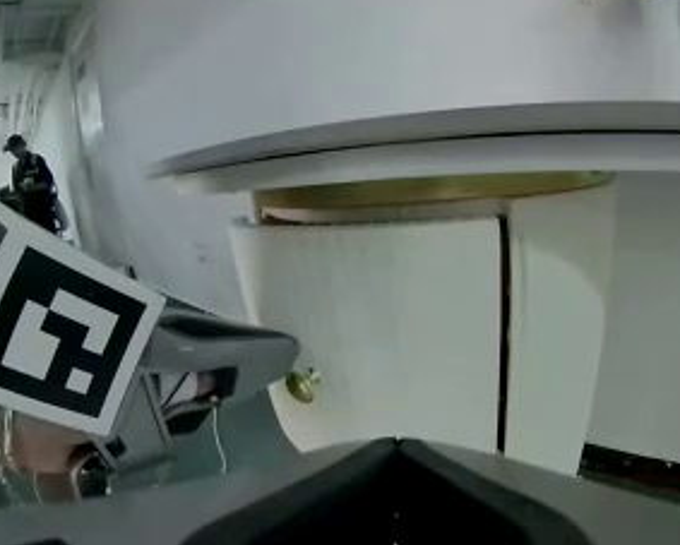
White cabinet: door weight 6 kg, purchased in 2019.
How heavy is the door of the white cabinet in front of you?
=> The cabinet door weighs 6 kg.
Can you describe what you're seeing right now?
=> I see a curved white cabinet with a gold-coloured knob under an overhanging top, a black-and-white square marker on the left, and a person in dark clothes in the background.
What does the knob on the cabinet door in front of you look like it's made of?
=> It looks like shiny, brass-coloured metal.
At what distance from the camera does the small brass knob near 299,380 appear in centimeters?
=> 27.8
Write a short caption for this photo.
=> A gripper faces a white cabinet with a round knob on its door.
